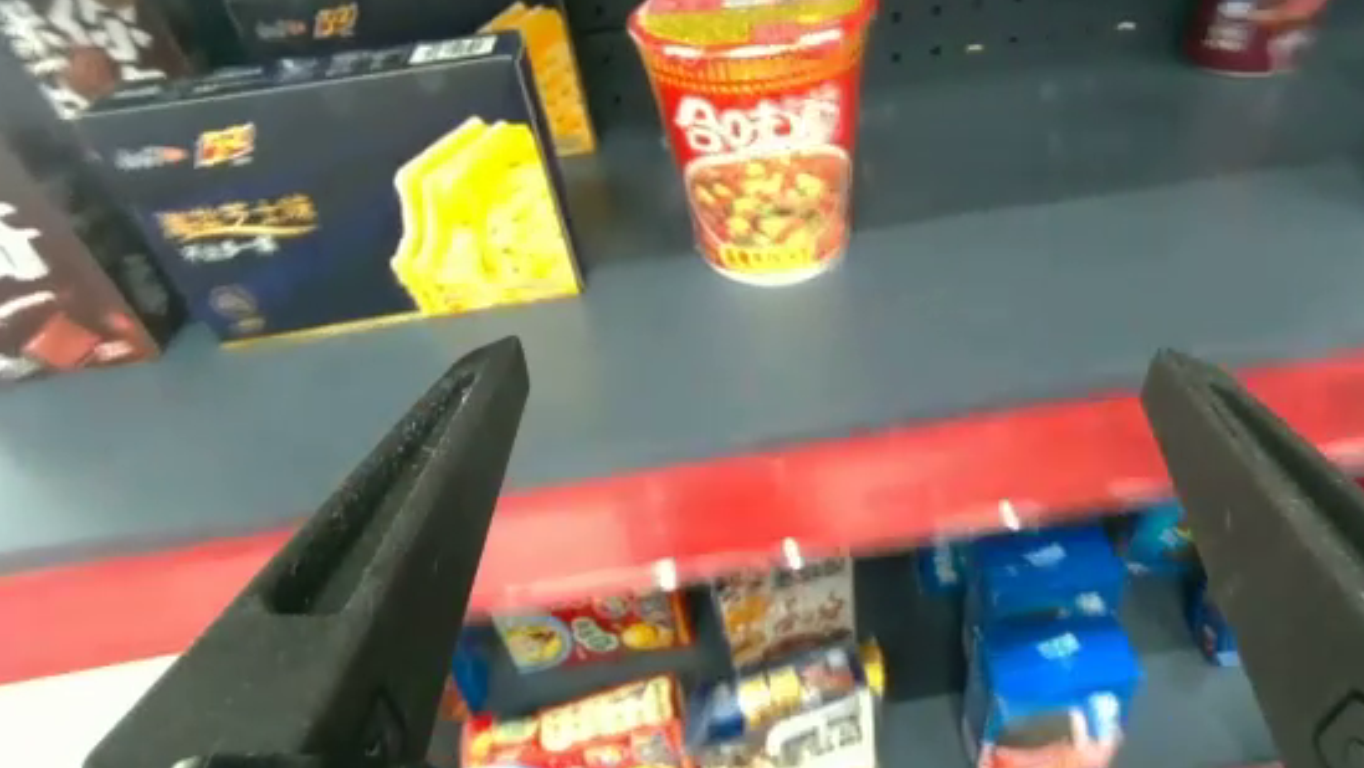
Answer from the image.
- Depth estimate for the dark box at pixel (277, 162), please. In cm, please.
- 29.7 cm
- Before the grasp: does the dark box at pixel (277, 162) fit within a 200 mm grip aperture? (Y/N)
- Y
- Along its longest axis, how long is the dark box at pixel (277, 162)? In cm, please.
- 15.9 cm
